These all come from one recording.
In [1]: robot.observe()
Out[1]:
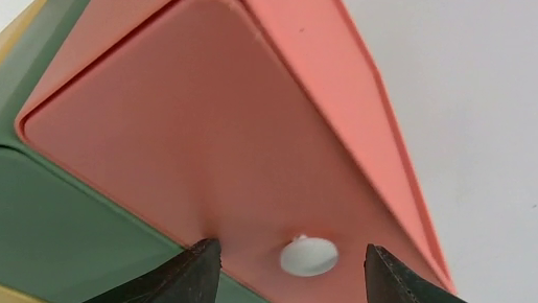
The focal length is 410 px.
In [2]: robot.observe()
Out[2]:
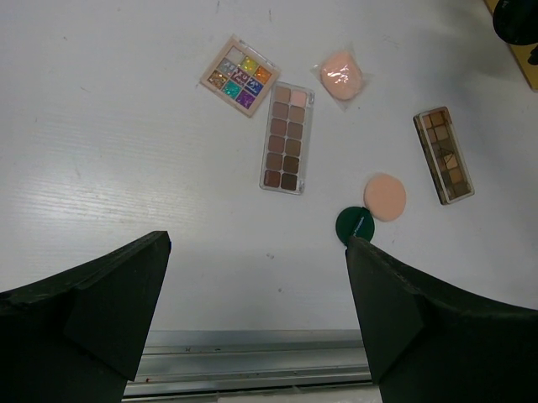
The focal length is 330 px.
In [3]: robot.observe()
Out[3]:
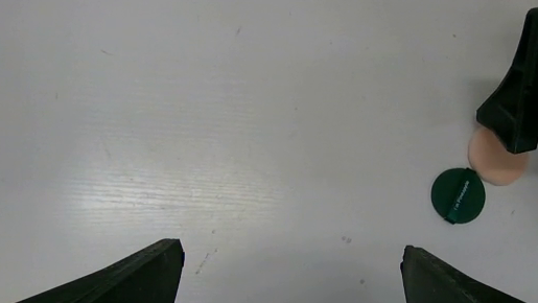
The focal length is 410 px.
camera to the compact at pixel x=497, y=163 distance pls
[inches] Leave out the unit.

15.2

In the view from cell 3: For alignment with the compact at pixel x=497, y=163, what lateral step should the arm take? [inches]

right by 7.3

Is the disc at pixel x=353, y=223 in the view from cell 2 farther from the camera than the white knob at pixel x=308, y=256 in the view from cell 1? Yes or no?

Yes.

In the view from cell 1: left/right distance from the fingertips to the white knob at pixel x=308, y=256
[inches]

right by 0.3

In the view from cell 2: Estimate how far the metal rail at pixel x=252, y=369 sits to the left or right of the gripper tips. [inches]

left by 0.5

